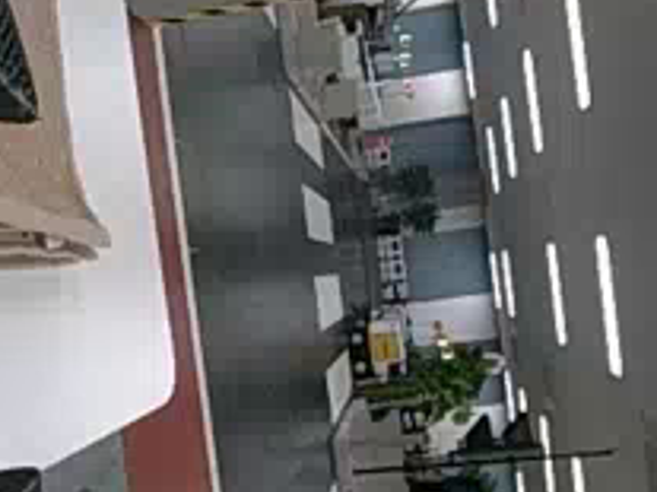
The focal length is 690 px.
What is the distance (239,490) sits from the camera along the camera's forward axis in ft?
11.732

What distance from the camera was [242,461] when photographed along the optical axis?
3.695m

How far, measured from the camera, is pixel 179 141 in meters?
3.431

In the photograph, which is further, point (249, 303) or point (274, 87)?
point (274, 87)

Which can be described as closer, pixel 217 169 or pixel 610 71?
pixel 217 169

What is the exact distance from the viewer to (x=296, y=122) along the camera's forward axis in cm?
715.6

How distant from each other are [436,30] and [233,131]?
6.552 m

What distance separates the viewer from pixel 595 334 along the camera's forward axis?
7104 millimetres

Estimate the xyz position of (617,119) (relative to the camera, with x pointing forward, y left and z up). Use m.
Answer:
(5.570, -2.284, 0.998)

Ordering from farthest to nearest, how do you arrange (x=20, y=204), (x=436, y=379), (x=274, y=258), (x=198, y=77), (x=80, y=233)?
1. (x=436, y=379)
2. (x=274, y=258)
3. (x=198, y=77)
4. (x=80, y=233)
5. (x=20, y=204)

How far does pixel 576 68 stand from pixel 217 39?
3725 mm

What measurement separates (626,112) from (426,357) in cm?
503.0

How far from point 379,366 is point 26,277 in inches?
345.87

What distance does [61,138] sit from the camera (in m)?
0.455

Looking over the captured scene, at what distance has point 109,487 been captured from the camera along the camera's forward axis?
7.005 feet

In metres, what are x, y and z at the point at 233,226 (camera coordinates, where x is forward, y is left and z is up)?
(4.201, 0.580, 0.111)

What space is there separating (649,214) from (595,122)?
1458mm

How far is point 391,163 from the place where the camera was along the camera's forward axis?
413.42 inches

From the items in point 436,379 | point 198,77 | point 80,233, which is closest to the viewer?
point 80,233

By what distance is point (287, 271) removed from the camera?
18.479 feet

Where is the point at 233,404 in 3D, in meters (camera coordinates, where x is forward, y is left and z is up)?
(3.691, 0.518, -0.865)

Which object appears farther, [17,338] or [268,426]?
[268,426]

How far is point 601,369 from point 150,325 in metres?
7.073
